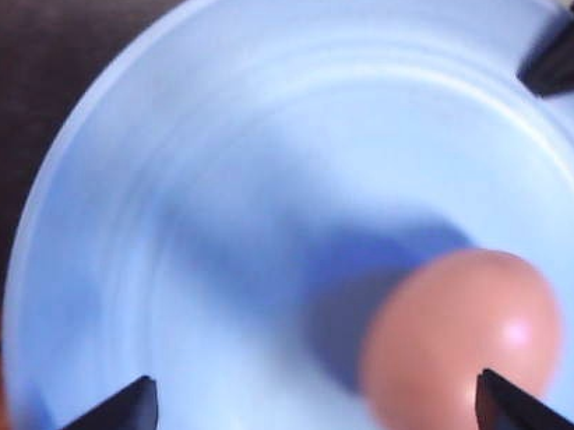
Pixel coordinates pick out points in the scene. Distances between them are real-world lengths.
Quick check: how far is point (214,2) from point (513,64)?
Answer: ~0.093 m.
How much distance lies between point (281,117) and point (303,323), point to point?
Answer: ~0.063 m.
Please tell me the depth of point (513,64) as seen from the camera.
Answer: ~0.193 m.
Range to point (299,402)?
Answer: ~0.189 m.
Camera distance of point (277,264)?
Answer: ~0.195 m.
